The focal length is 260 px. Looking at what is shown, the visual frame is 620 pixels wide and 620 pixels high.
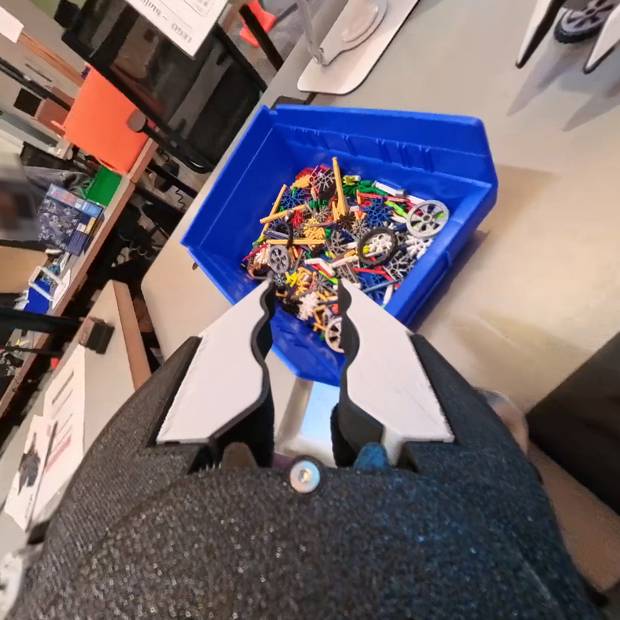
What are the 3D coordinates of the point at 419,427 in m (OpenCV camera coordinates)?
(0.027, 0.029, 0.064)

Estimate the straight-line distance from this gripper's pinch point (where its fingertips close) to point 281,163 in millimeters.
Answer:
307

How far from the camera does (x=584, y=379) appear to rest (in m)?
0.173

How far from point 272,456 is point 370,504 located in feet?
0.852

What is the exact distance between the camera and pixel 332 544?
43 millimetres

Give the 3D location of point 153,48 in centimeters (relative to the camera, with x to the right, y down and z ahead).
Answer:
(-55.9, -93.5, 93.1)

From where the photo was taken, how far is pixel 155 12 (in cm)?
30.3

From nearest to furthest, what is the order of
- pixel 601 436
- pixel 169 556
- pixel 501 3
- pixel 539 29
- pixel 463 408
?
pixel 169 556
pixel 463 408
pixel 601 436
pixel 539 29
pixel 501 3

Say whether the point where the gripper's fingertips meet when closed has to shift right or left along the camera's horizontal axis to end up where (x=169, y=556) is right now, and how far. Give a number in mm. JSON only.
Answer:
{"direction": "left", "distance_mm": 22}

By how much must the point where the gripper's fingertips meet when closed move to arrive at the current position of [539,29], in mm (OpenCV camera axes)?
(187, -212, 60)

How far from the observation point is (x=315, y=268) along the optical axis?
0.330m

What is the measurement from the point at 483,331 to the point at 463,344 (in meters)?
0.019

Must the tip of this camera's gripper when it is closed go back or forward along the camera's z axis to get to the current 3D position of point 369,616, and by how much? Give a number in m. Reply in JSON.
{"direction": "back", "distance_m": 0.115}

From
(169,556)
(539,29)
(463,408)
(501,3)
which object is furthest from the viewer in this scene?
(501,3)

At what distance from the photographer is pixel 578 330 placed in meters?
0.190

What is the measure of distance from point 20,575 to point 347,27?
101.2cm

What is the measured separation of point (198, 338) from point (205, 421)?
3.5cm

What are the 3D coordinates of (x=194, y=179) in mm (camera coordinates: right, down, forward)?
(-1089, -1235, 2453)

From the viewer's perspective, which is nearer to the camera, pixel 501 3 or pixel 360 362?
pixel 360 362

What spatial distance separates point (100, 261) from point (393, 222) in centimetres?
193.6

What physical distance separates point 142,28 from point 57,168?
2.383 metres

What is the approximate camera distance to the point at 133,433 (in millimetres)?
63

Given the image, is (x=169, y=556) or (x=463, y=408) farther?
(x=463, y=408)

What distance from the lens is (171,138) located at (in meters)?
1.162

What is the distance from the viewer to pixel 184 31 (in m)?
0.306

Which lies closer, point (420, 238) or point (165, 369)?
point (165, 369)

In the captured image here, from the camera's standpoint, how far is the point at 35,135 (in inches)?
154.90
